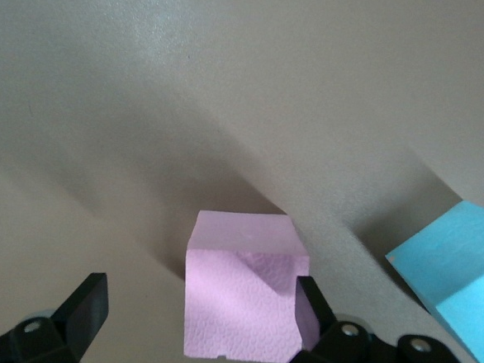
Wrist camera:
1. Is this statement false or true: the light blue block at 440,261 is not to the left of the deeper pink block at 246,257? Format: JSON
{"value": "true"}
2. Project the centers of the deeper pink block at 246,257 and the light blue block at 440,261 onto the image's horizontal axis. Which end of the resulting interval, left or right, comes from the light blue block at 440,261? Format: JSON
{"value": "right"}
